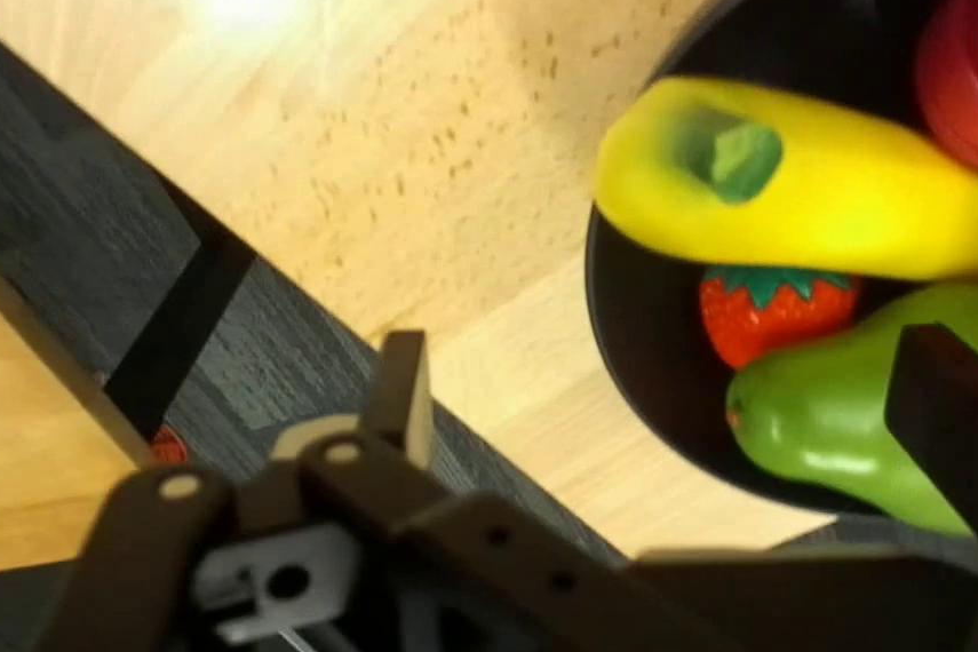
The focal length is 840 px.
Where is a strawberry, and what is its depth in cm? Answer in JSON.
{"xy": [770, 305], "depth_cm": 22.7}
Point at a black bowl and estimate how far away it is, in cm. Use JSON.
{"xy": [811, 22], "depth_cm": 20.1}
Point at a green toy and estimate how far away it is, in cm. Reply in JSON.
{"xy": [805, 397], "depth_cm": 20.5}
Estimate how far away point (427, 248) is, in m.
0.28
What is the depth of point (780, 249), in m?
0.19
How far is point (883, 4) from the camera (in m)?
0.20
